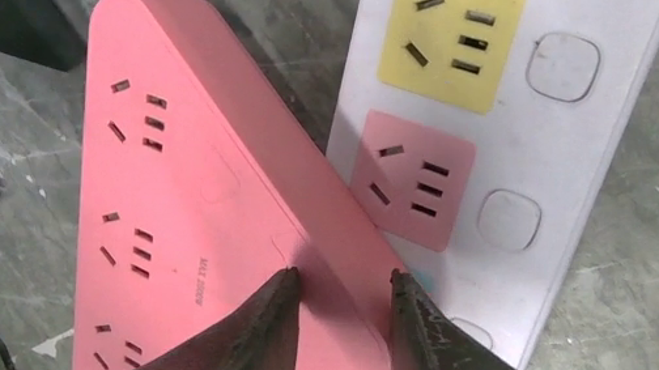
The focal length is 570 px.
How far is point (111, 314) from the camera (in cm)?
18.8
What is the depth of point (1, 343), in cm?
33.1
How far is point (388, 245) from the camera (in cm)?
17.0
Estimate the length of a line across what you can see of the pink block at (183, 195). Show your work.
Physical span ≈ 8.9 cm
Edges: (82, 190), (357, 204)
Apparent span = √((357 − 82)² + (204 − 190)²) = 275 px
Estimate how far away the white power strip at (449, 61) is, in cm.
15.1
